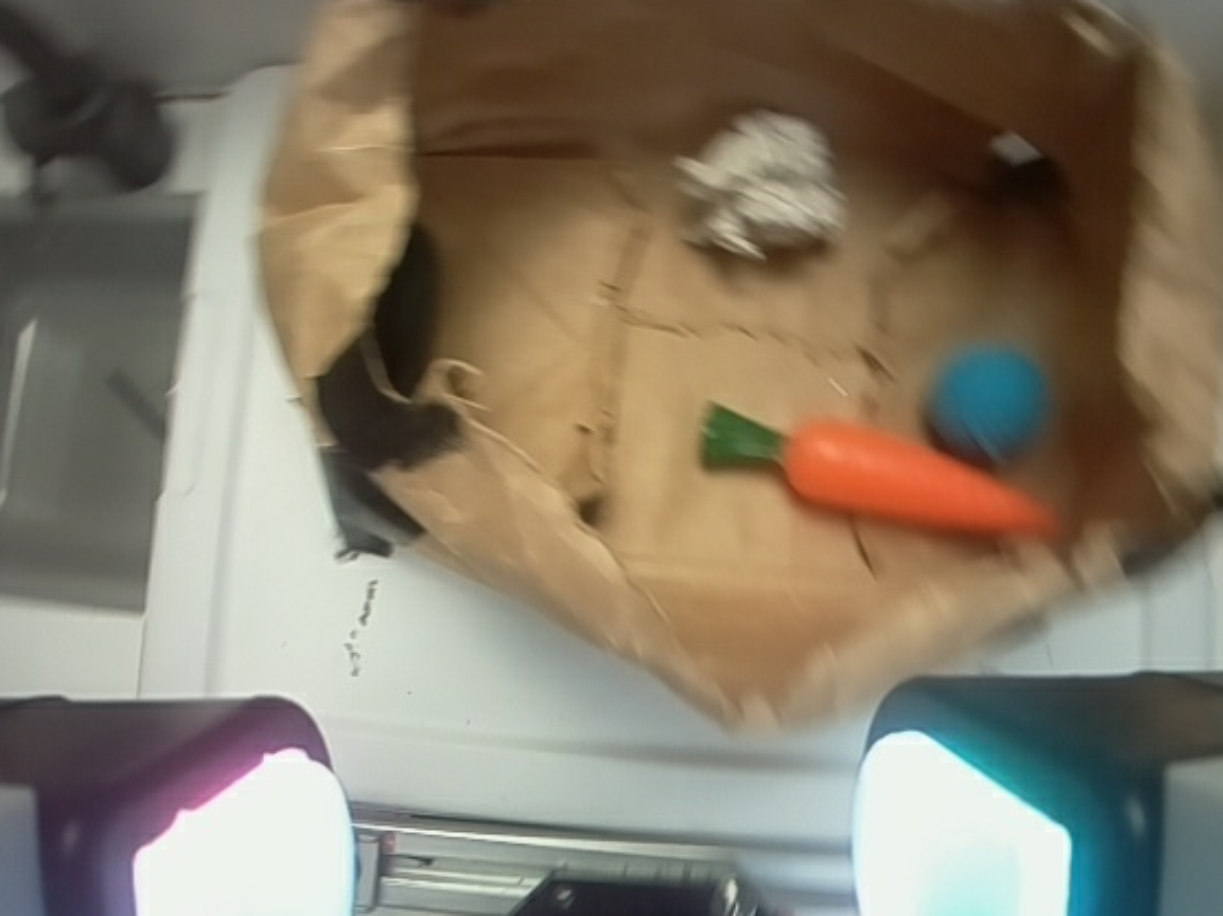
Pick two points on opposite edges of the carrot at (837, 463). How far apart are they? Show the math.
Actual size ≈ 12.4 cm
Endpoints: (702, 430), (1054, 518)
Apparent size = √((1054 − 702)² + (518 − 430)²) = 363 px
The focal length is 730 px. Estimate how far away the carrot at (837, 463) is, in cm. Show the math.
Distance from the camera = focal length × actual size / apparent size = 730 × 12.4 / 363 = 24.9 cm
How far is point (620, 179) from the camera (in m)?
0.275
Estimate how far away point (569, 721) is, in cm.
26.1
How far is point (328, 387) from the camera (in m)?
0.155
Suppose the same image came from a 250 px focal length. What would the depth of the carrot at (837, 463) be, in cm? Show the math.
Distance from the camera = focal length × actual size / apparent size = 250 × 12.4 / 363 = 8.5 cm
